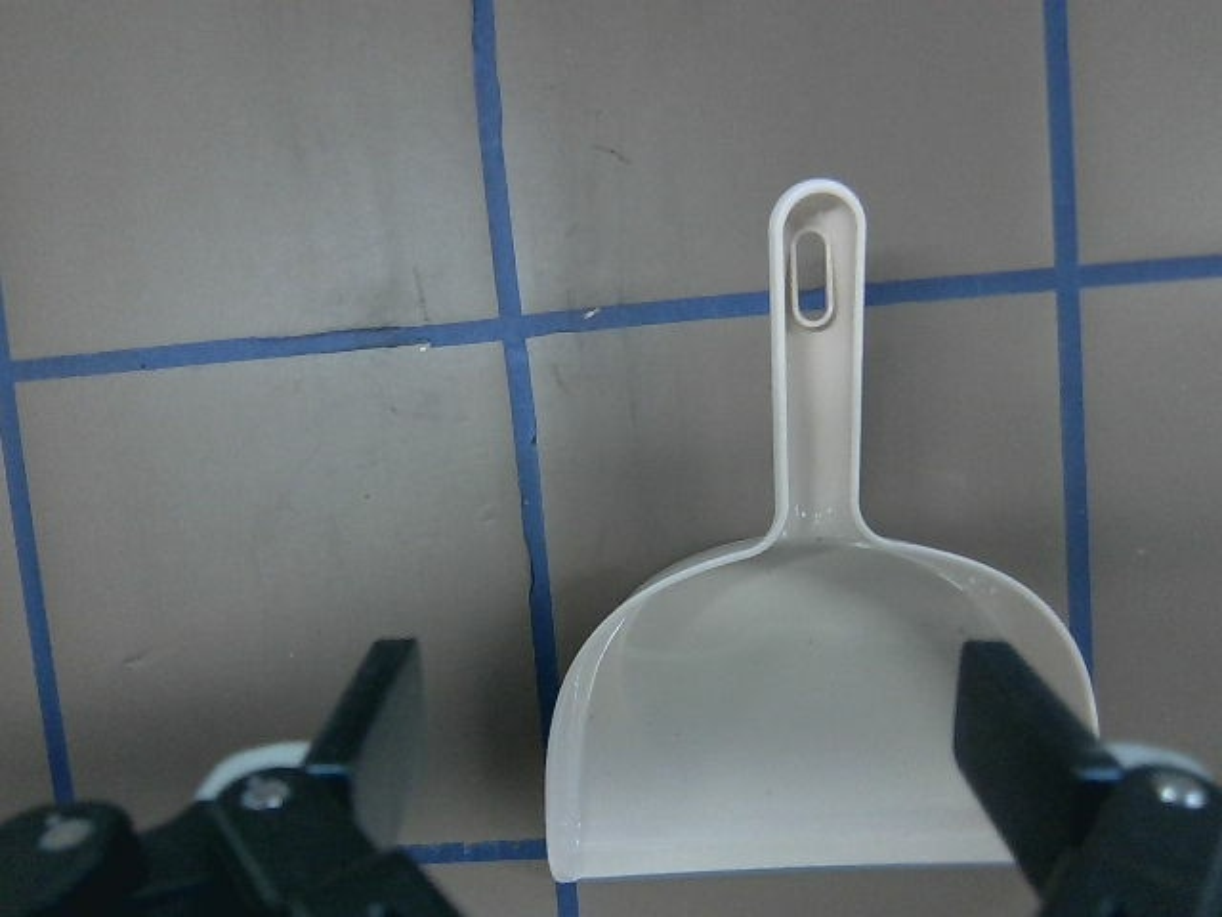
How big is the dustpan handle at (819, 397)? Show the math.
True size ~ 15.4 cm
Opposite edges: (815, 180), (822, 537)
Size in the image = sqrt((822 - 815)**2 + (537 - 180)**2) = 357 px
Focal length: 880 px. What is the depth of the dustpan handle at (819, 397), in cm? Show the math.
Distance from the camera = focal length * true size / size in the image = 880 * 15.4 / 357 = 38.0 cm
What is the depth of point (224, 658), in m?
0.403
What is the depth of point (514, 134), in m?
0.387
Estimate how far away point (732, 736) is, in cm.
39.1
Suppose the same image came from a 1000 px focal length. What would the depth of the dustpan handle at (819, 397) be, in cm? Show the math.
Distance from the camera = focal length * true size / size in the image = 1000 * 15.4 / 357 = 43.1 cm
